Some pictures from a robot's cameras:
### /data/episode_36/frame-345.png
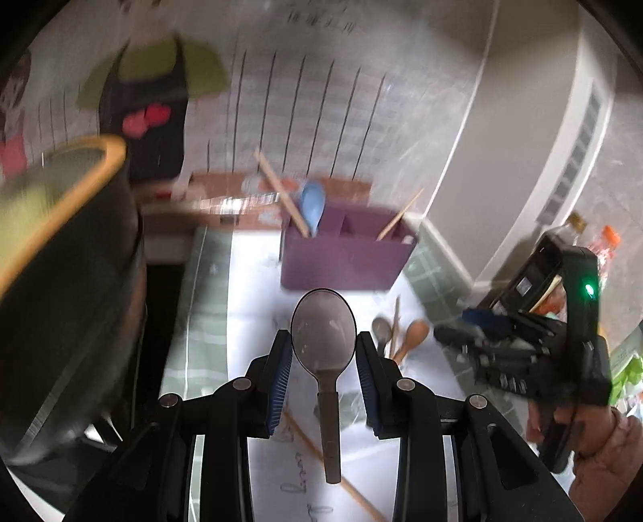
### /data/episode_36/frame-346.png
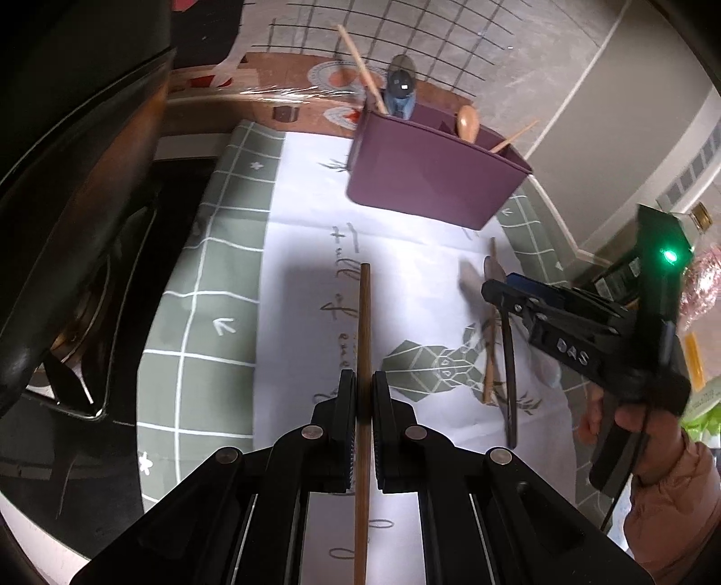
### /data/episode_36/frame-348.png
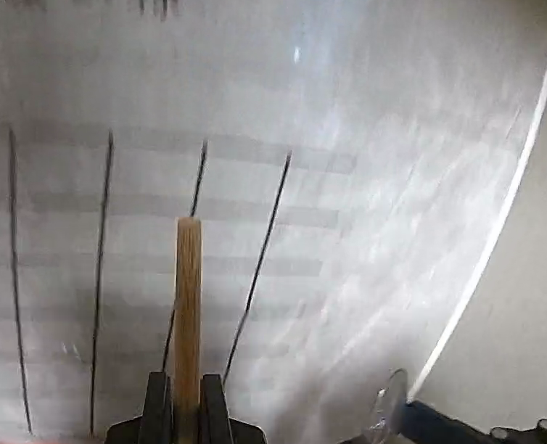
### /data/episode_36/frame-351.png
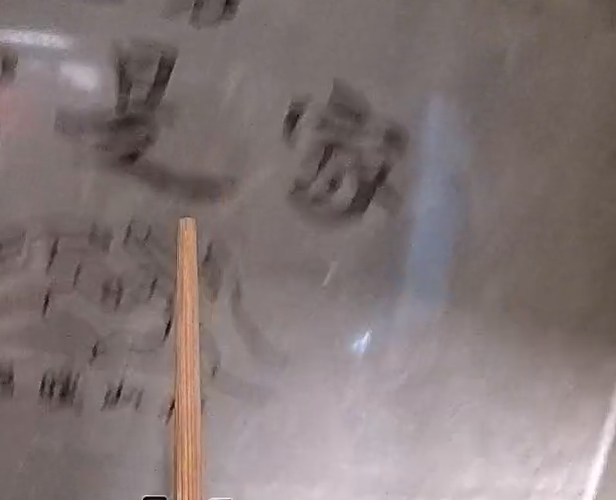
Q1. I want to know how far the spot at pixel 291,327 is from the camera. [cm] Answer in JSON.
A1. {"result_cm": 24.4}

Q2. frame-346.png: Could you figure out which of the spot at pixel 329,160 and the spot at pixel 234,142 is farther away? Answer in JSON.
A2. {"result": "spot at pixel 329,160"}

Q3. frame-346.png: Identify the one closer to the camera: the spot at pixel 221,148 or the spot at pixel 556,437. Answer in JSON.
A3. {"result": "spot at pixel 556,437"}

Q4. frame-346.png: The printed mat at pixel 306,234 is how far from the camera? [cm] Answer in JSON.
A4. {"result_cm": 23.3}

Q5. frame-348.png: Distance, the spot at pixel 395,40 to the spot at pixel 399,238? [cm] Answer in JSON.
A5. {"result_cm": 11.6}

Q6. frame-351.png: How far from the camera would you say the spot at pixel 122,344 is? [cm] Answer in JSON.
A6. {"result_cm": 22.0}

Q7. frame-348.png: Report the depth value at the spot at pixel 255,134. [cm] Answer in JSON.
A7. {"result_cm": 19.6}

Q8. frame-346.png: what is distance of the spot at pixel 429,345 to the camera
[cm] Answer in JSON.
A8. {"result_cm": 21.9}

